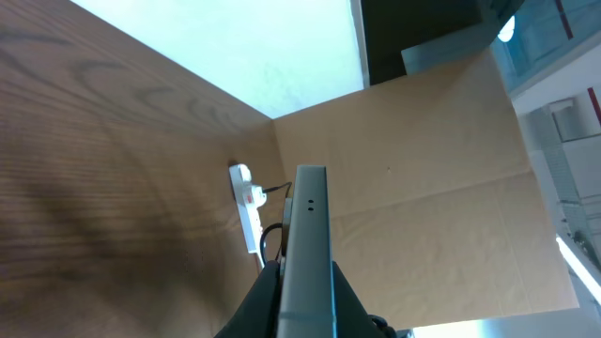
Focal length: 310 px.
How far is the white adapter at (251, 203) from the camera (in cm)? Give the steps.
True span ~ 18.0 cm
Endpoints: (242, 164), (260, 237)
Apparent span = sqrt((260 - 242)**2 + (237 - 164)**2) = 75 px
Depth = focal length * true span / apparent span = 310 * 18.0 / 75 = 74.4 cm
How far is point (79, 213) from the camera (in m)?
0.335
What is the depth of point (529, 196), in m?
0.889
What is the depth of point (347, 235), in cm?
103.0
